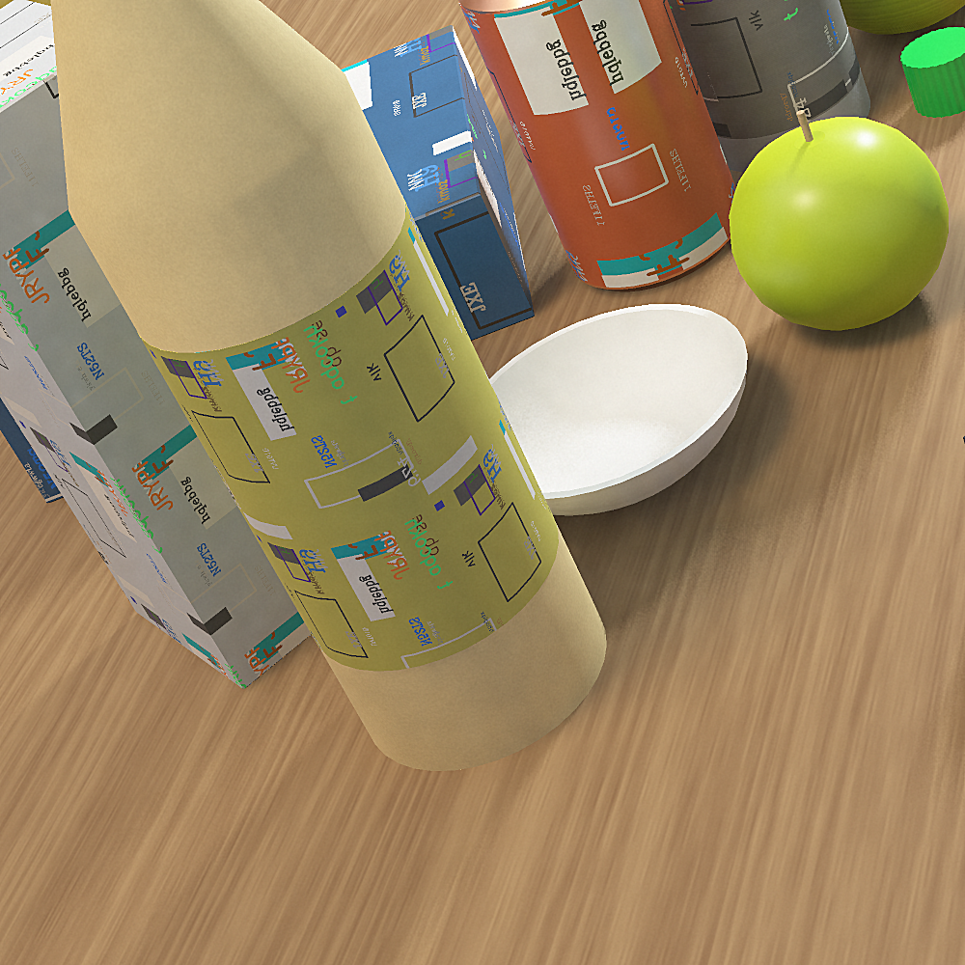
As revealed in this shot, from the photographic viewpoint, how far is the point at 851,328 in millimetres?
679

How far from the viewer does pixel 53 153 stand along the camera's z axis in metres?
0.576

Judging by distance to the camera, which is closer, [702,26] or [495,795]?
[495,795]

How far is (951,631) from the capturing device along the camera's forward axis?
562mm

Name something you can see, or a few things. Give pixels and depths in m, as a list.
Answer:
- bowl [622,402]: 0.700 m

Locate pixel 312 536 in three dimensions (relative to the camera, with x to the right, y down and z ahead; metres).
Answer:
(-0.044, 0.014, 0.548)

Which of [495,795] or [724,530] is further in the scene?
[724,530]

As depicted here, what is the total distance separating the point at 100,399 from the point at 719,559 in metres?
0.186

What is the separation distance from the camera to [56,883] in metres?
0.623

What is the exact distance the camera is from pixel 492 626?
0.569 m

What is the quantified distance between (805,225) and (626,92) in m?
0.094

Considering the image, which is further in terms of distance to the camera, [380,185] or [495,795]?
[495,795]

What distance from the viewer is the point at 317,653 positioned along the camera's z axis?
66.3 cm

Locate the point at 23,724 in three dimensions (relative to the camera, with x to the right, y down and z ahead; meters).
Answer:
(-0.150, 0.079, 0.694)

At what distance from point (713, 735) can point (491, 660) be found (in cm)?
6.3

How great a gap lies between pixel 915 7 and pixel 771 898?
1.359 ft

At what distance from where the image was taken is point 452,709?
1.903ft

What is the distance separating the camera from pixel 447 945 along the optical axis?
543 mm
